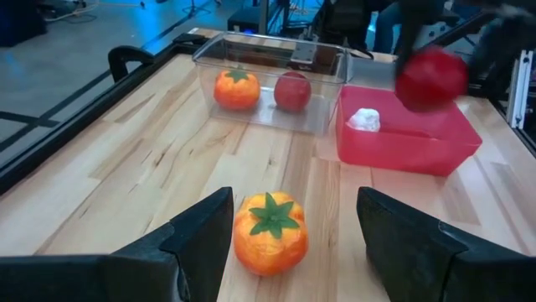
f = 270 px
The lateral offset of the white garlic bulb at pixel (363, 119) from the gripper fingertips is 0.13 m to the right.
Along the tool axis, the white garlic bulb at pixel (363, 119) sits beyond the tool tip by 0.30 m.
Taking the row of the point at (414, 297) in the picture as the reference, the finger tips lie above it.
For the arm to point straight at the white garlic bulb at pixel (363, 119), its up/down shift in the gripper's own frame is 0.03 m down.
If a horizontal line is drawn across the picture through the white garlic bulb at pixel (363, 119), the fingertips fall below it.
